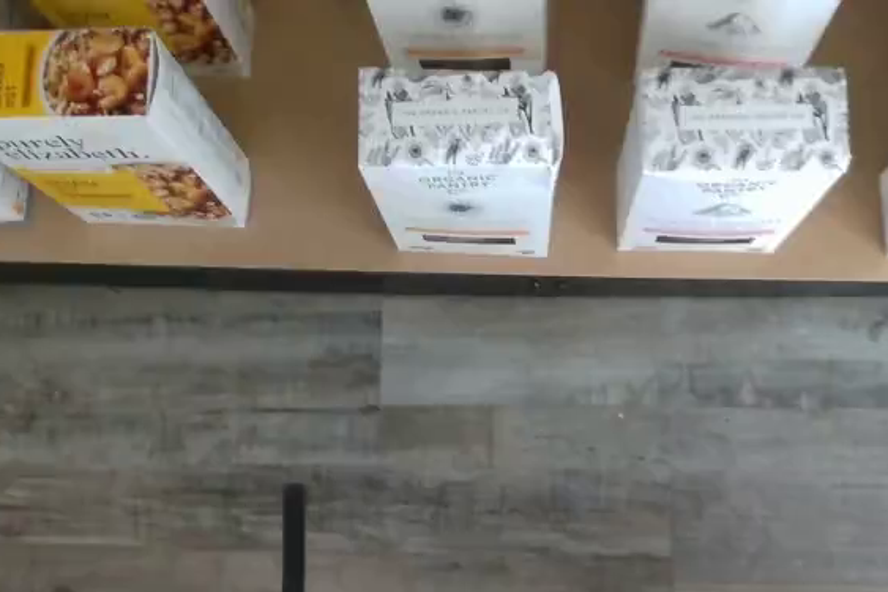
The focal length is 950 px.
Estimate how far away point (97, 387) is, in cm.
83.3
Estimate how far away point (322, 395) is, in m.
0.820
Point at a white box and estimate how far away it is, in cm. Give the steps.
Location: (461, 150)
Opposite edges: (359, 161), (558, 165)
Apparent size = √((558 − 359)² + (165 − 161)²) = 199 px
Real size ≈ 12.1 cm
Depth = focal length × real size / apparent size = 950 × 12.1 / 199 = 57.8 cm
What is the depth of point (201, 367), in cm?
83.0
